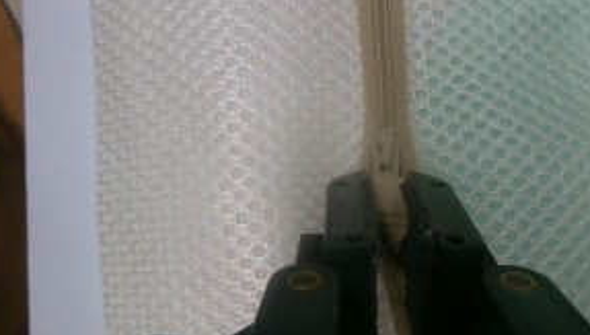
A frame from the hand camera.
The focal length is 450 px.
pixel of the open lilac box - open lilac box not visible
measured depth of pixel [554, 255] - 11 centimeters
pixel [307, 292] vs the beige zipper closest - pixel [307, 292]
